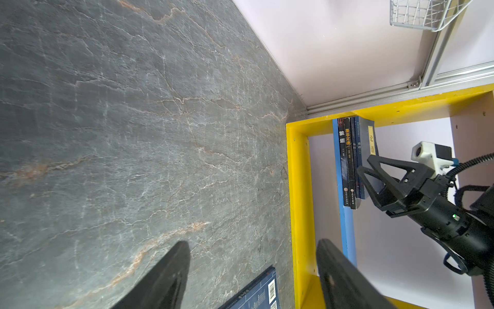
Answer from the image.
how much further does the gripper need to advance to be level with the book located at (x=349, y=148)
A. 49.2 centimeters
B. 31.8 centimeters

B

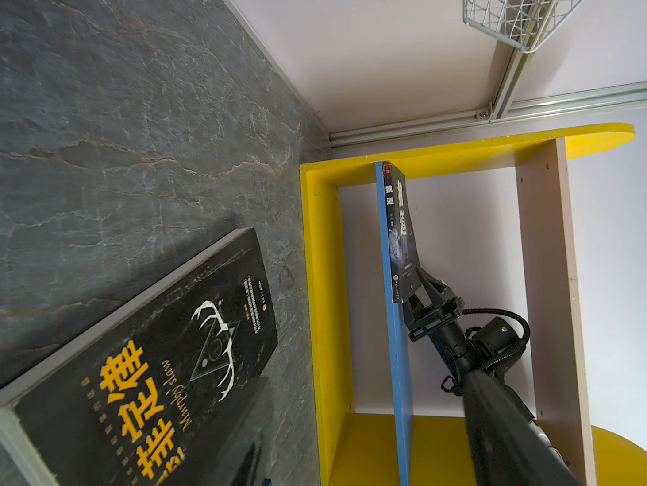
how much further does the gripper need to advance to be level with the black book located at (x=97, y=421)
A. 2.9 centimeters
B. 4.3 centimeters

B

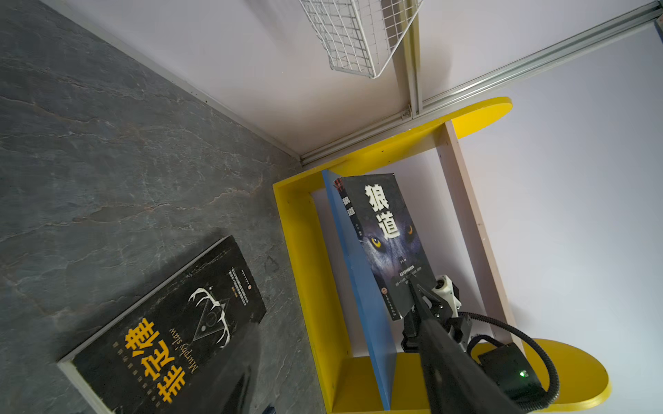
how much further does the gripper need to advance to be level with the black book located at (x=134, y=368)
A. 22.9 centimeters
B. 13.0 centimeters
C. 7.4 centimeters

C

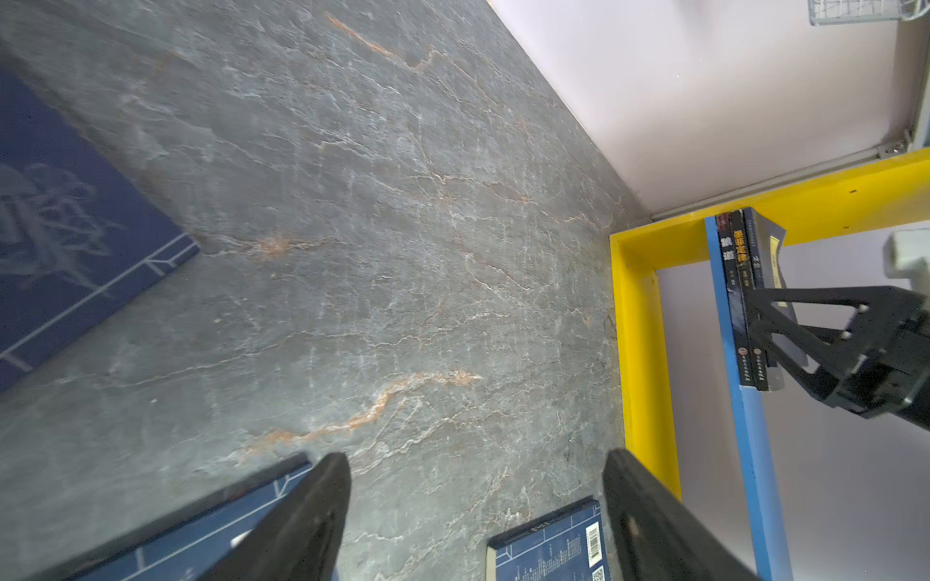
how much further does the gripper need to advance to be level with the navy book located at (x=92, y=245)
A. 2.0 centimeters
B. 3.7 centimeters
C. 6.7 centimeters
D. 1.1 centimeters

C

